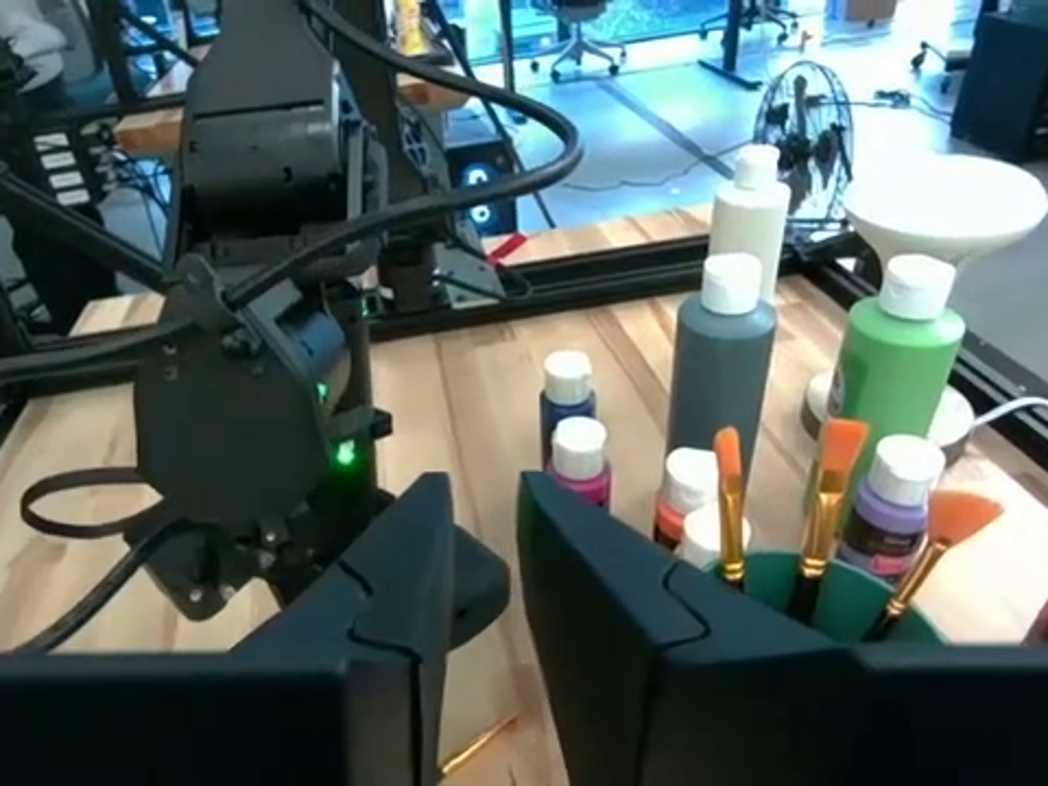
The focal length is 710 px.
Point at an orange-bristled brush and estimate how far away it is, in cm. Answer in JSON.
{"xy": [732, 553], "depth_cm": 26.3}
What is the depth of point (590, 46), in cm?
434.2
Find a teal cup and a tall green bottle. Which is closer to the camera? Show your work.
Teal cup: at (854, 592), depth ≈ 25.3 cm
Tall green bottle: at (902, 339), depth ≈ 33.5 cm
Compare the depths: 25.3 < 33.5
Closer: teal cup
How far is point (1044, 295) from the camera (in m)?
2.005
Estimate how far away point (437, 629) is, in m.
0.075
